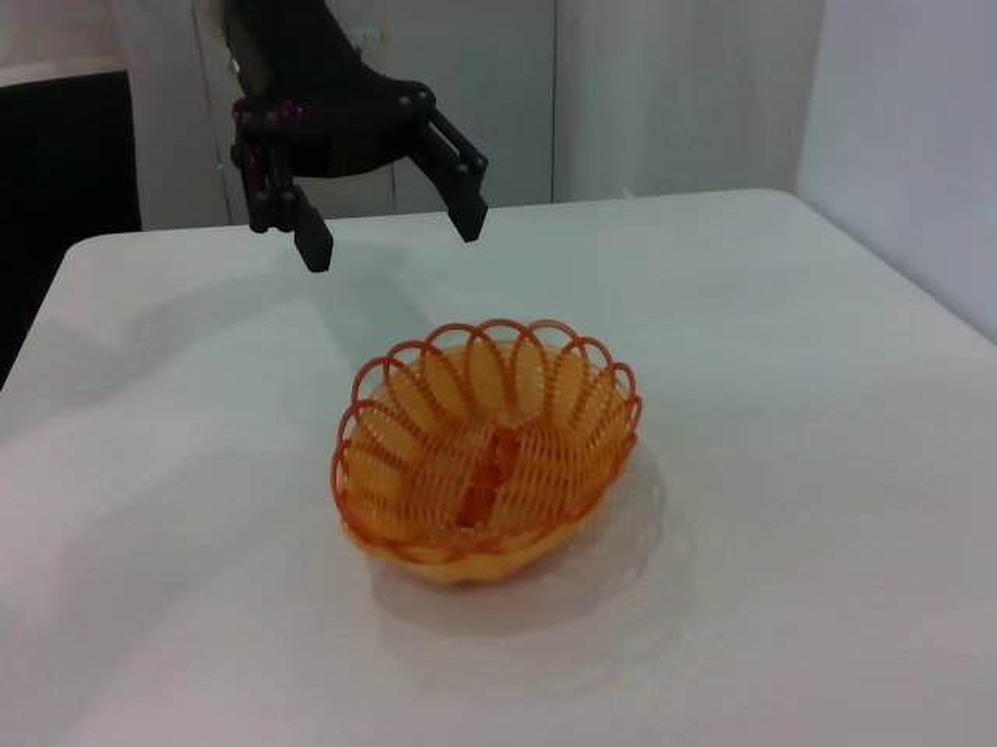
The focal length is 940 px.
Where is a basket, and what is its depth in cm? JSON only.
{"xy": [486, 444], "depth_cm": 49.8}
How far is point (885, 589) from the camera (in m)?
0.429
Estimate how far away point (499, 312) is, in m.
0.651
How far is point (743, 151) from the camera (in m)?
0.941
